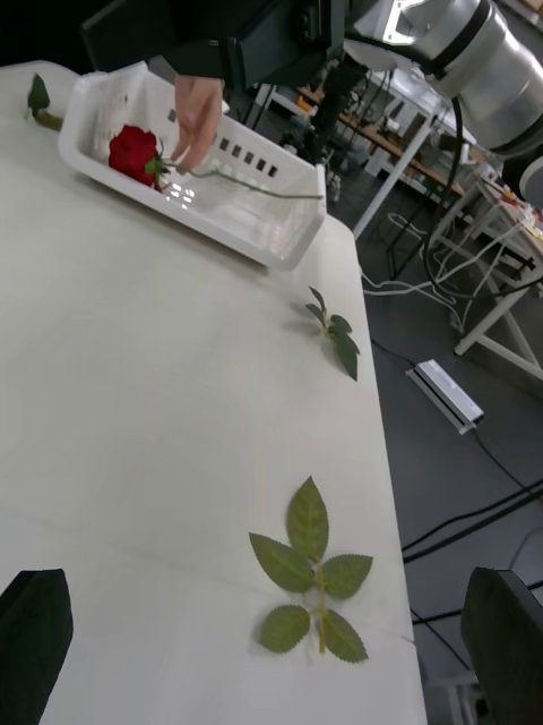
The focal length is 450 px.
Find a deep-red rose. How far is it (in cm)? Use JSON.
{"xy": [130, 152], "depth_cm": 59.4}
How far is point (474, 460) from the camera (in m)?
2.047
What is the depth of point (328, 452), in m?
0.479
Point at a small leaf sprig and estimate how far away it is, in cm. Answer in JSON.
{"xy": [302, 564], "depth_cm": 36.3}
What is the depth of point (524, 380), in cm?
299.9
